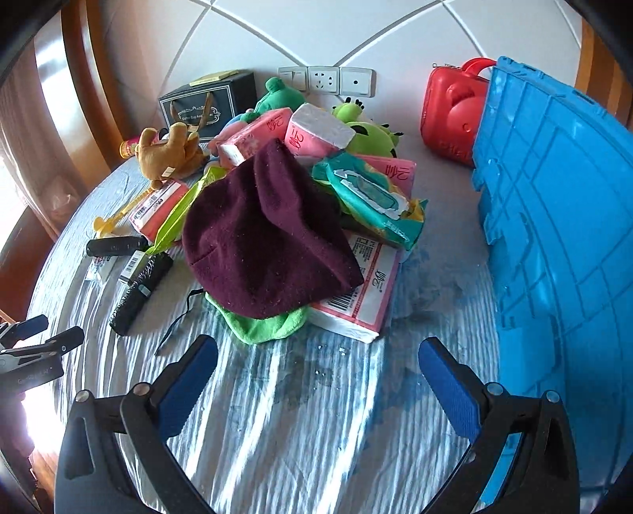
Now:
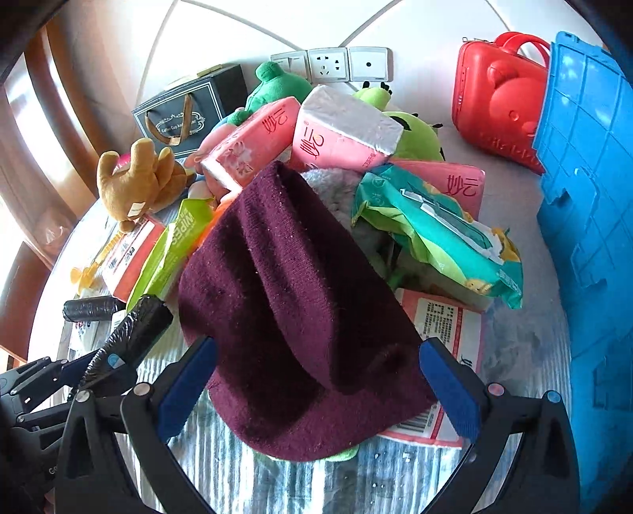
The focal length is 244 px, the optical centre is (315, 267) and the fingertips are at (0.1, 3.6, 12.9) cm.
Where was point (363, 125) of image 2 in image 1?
[327, 130]
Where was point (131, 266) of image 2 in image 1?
[159, 211]
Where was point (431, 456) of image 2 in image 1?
[363, 355]
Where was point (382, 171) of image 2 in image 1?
[335, 159]
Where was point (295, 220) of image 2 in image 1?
[287, 173]
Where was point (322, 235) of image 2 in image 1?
[304, 184]
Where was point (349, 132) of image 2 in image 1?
[317, 134]
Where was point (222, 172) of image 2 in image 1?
[237, 153]
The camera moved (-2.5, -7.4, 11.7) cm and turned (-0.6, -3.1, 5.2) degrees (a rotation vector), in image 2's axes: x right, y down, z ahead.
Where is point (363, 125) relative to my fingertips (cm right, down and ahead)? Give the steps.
Same point in image 1: (327, 130)
Lens distortion: too large to triangulate
Depth ≈ 17.9 cm
Right of the camera ≈ 4.0 cm
Down from the camera ≈ -12.2 cm
Offset = (right, down, depth) - fingertips = (4.0, -12.2, 17.9) - (0.1, 3.6, 12.9) = (3.9, -15.8, 5.0) cm
Between the fingers? no
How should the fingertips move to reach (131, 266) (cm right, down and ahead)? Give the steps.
Same point in image 1: (159, 211)
Lens distortion: too large to triangulate
Depth ≈ 24.4 cm
Right of the camera ≈ -23.3 cm
Down from the camera ≈ -0.2 cm
Offset = (right, down, depth) - fingertips = (-23.3, -0.2, 24.4) - (0.1, 3.6, 12.9) = (-23.4, -3.8, 11.5) cm
Between the fingers? no
